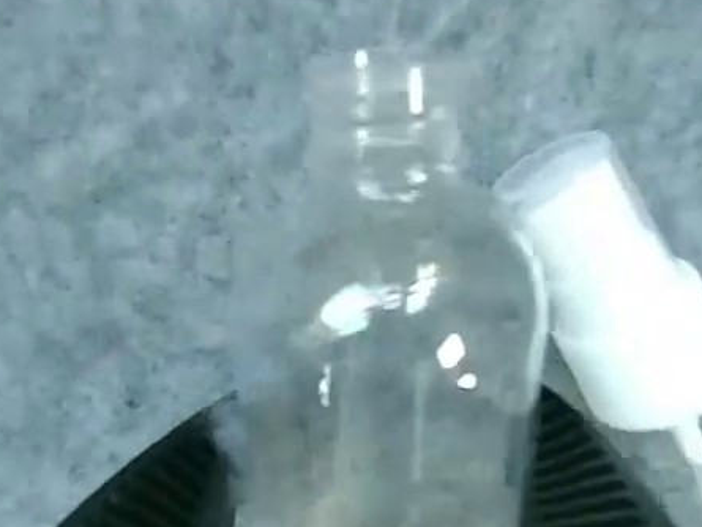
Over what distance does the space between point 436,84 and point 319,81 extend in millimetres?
17

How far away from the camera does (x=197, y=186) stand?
0.109 m

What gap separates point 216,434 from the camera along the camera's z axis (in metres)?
0.118

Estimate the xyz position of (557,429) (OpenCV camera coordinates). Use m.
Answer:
(0.032, 0.026, 0.113)

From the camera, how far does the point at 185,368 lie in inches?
4.77

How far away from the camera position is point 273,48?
0.332 ft

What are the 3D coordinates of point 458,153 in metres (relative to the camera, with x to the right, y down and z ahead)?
(0.016, -0.016, 0.109)

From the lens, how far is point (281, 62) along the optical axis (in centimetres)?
10.2

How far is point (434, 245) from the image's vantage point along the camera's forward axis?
0.342ft

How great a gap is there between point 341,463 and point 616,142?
0.213 ft

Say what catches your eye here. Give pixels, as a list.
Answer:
- clear bottle (384,322)

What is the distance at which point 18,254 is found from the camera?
0.111 m

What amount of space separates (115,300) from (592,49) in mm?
81

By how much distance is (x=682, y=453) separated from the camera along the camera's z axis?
133 mm

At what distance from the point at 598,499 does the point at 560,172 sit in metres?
0.047
